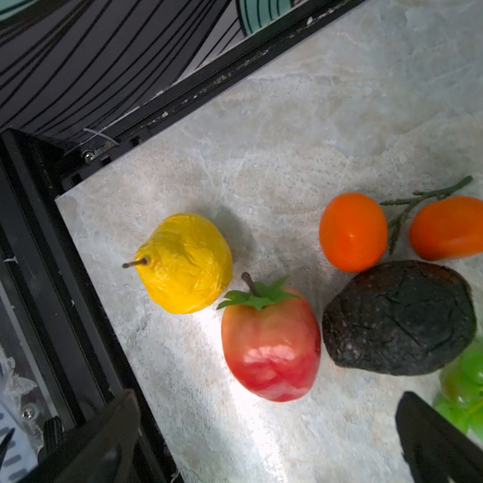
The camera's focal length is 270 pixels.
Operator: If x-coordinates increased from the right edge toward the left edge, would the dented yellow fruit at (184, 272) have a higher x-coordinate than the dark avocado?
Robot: yes
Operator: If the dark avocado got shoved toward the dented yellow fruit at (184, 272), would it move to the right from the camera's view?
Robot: no
